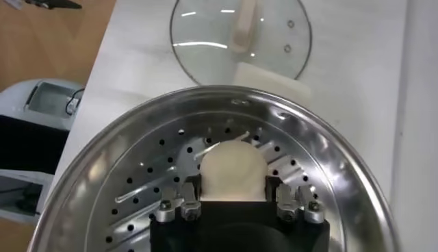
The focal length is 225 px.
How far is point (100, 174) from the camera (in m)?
0.23
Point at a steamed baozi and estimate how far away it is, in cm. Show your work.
Position in the image: (231, 171)
Edges: (200, 170), (267, 170)
Span in the image = 267 - 200 = 67 px
True span ≈ 6.9 cm
Distance = focal length * true span / span in the image = 225 * 6.9 / 67 = 23.2 cm
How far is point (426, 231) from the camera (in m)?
0.40
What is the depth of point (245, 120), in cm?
26.8
